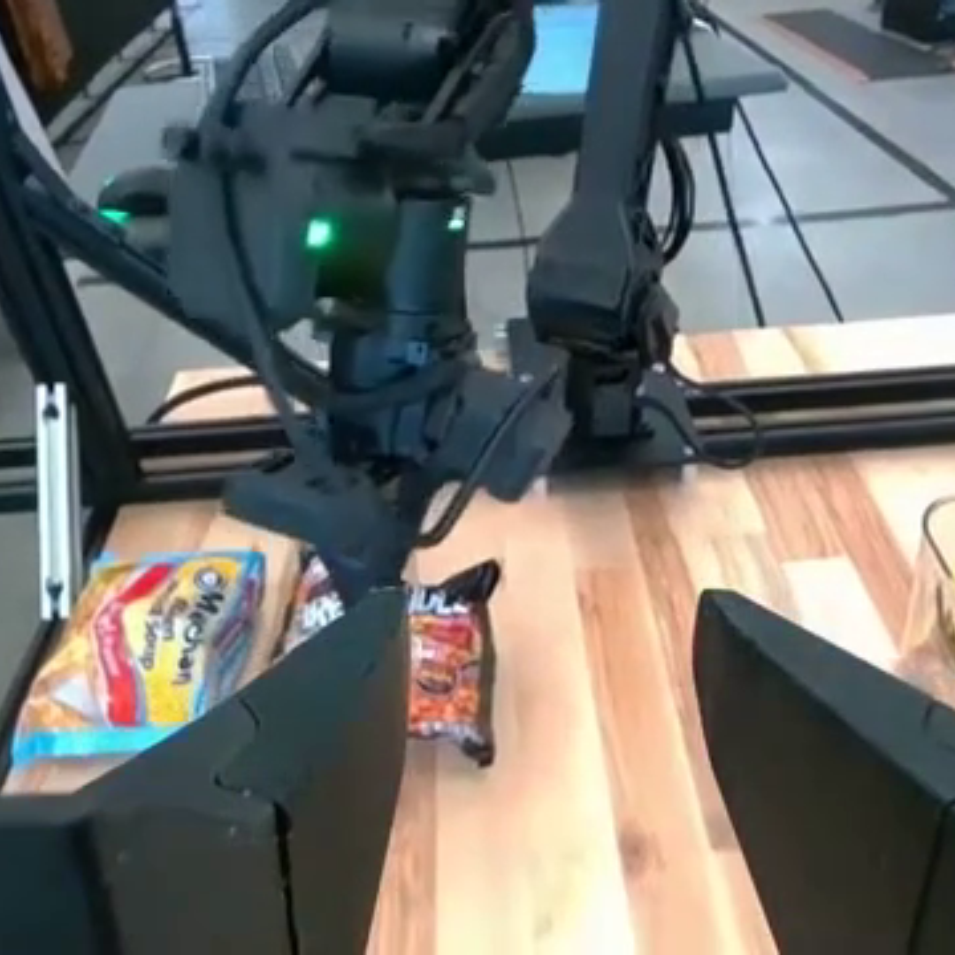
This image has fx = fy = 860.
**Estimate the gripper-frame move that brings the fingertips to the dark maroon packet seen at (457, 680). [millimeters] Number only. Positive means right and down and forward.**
-21, 195, 283

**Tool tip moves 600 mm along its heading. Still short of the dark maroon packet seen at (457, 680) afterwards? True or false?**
False.

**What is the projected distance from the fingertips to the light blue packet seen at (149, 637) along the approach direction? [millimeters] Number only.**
316

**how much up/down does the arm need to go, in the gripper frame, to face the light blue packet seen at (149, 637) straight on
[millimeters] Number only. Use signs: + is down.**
191

